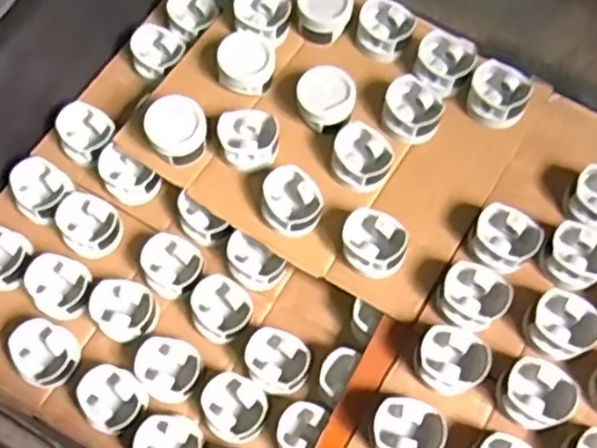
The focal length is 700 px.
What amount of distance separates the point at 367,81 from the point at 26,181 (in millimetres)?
473

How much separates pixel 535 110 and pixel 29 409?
746 millimetres

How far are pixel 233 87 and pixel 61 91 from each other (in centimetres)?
24.5

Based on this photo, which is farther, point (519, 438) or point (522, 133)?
point (522, 133)

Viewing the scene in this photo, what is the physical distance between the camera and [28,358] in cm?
82.6

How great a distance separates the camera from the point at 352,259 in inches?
32.99

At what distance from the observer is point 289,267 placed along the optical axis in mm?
896

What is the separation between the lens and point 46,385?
822 millimetres

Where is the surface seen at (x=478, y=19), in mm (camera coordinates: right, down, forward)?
(244, -276, 960)

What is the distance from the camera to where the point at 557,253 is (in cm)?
82.2

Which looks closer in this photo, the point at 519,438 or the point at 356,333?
the point at 519,438

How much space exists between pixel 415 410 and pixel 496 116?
15.50 inches

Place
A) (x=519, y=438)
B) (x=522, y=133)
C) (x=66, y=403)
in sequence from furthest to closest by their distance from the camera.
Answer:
(x=522, y=133)
(x=66, y=403)
(x=519, y=438)

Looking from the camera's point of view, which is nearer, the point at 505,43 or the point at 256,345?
the point at 256,345

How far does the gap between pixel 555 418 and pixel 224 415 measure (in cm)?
37.0

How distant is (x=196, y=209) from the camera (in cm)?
89.9

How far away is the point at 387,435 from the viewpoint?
0.75m

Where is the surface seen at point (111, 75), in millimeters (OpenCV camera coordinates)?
(-274, -217, 1019)

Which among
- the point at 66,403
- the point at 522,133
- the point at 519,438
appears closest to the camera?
the point at 519,438

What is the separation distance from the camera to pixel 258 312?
0.89m

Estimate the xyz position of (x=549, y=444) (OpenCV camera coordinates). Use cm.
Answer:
(27.8, 24.4, 76.8)

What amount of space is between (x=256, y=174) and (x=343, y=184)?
11.2cm

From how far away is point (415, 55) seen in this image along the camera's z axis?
956 millimetres
